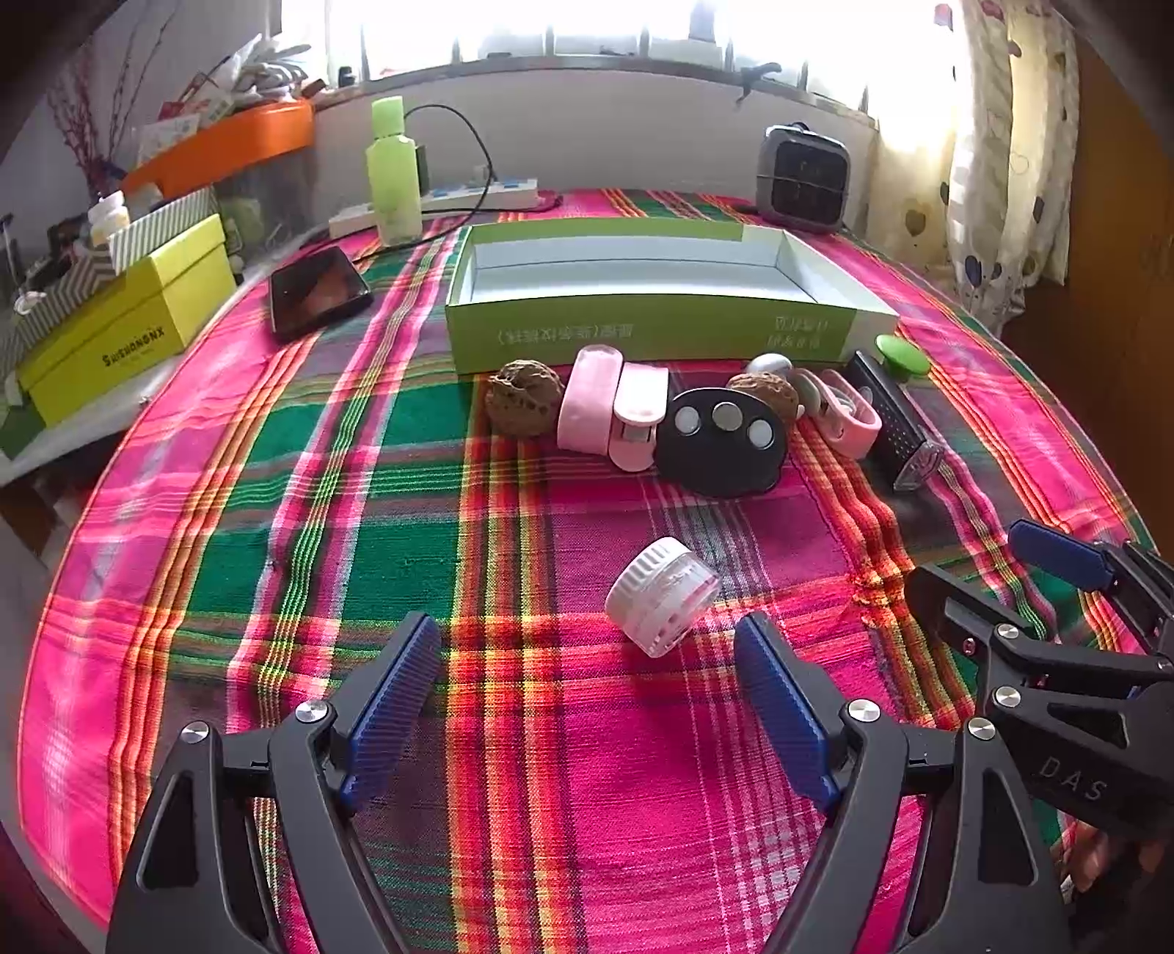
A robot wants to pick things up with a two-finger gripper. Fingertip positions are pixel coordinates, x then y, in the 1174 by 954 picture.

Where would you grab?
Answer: [[586, 556], [738, 673]]

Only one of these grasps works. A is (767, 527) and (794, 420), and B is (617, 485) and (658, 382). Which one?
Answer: B

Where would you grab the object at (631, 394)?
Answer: [[602, 510], [685, 374]]

